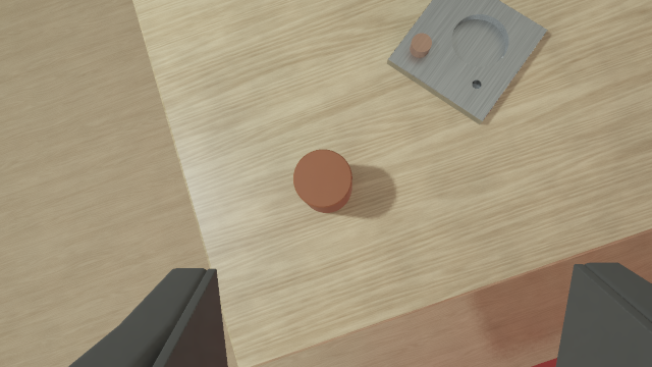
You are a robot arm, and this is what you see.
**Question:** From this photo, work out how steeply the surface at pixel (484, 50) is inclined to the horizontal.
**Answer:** 0°.

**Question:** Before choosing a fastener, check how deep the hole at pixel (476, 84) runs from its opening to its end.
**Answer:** 7 mm.

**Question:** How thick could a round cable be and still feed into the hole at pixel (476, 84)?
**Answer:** 7 mm.

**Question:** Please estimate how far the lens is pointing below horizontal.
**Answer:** 81°.

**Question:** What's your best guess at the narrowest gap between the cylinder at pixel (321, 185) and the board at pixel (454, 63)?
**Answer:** 86 mm.

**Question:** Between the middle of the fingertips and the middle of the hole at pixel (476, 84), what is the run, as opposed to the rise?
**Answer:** 155 mm.

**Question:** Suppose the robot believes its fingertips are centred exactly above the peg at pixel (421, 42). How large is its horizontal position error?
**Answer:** 165 mm.

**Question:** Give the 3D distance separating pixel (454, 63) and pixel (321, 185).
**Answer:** 140 mm.

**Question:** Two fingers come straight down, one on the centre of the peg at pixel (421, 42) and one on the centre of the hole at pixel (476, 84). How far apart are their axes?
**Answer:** 49 mm.

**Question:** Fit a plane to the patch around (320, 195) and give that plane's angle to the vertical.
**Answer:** 90°.

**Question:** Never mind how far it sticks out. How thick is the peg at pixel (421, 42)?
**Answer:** 15 mm.

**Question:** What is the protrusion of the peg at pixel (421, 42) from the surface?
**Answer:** 9 mm.

